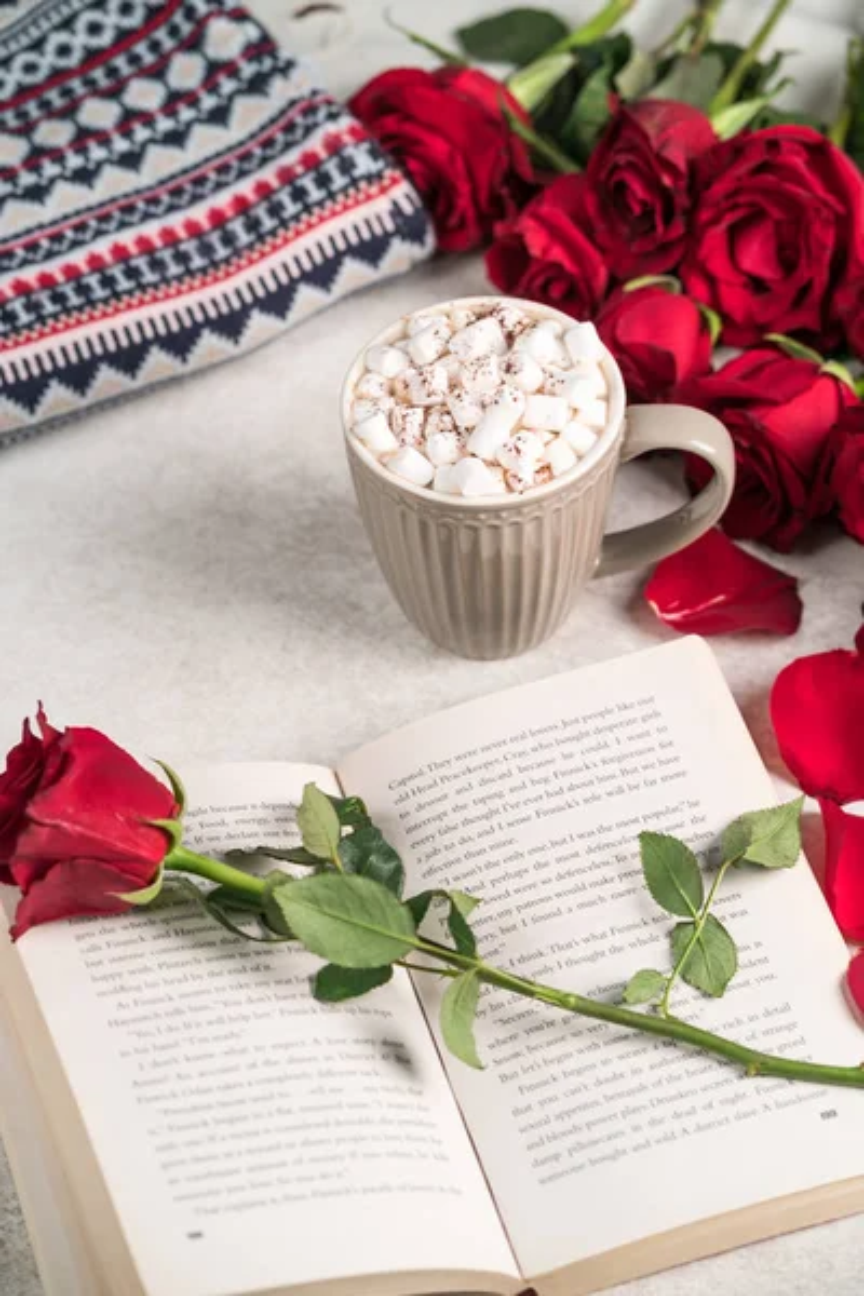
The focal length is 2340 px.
The length of the red rose near (x=772, y=441) is about 6.5 centimeters.
Tip to tip, the rose bud near (x=450, y=145) measures about 6.5 centimeters.
The physical width of the ceramic mug near (x=528, y=534) comes out to 11.2 centimeters.
At its longest, the fallen rose petal near (x=722, y=590) measures roughly 4.9 centimeters.
